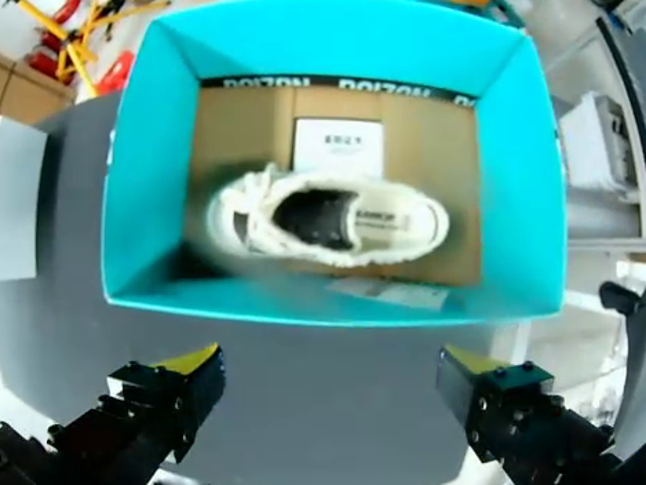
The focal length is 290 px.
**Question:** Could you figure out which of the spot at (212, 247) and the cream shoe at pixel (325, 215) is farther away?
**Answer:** The spot at (212, 247)

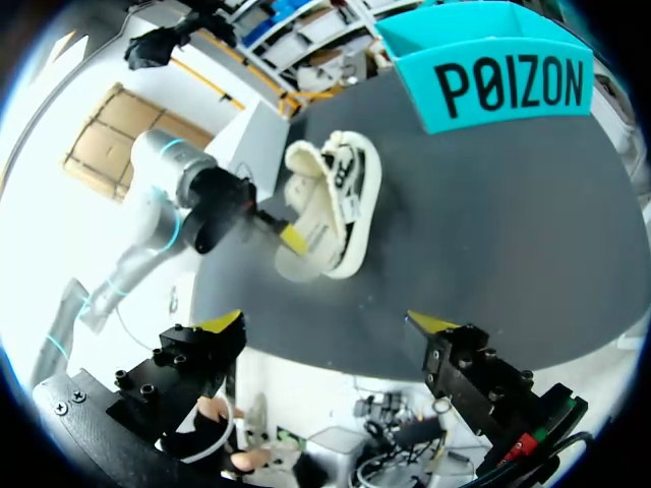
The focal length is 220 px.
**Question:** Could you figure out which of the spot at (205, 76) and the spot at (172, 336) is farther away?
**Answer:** The spot at (205, 76)

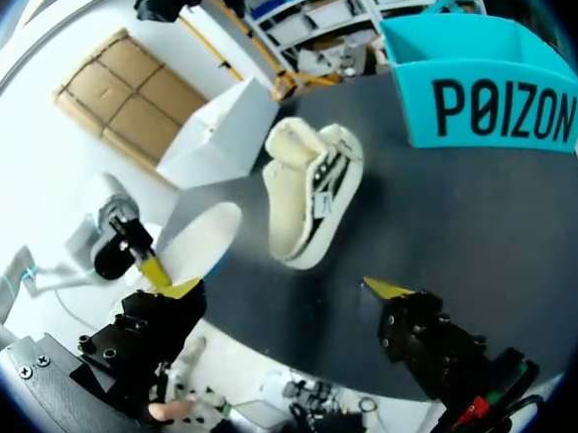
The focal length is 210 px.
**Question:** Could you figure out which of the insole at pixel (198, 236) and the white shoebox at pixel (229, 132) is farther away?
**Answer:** The white shoebox

